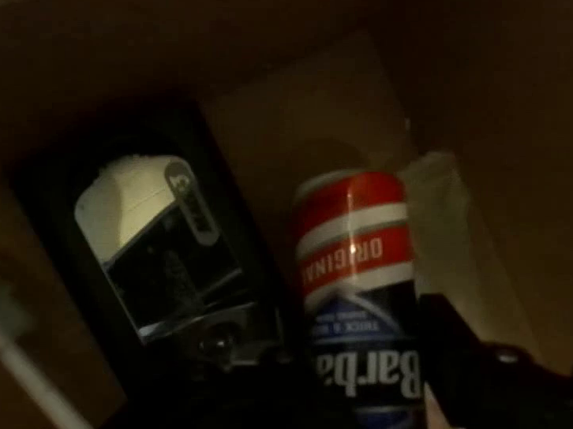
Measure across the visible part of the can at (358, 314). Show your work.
Physical size ≈ 2.8 cm
Edges: (307, 318), (415, 310)
Size in the image = √((415 - 307)² + (318 - 310)²) = 108 px
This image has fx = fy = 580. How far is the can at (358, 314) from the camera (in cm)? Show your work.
Distance from the camera = focal length × physical size / size in the image = 580 × 2.8 / 108 = 15.0 cm
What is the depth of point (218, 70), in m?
0.168
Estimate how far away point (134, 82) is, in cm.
14.5
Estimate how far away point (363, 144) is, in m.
0.200
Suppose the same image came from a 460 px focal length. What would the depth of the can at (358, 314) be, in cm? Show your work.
Distance from the camera = focal length × physical size / size in the image = 460 × 2.8 / 108 = 11.9 cm
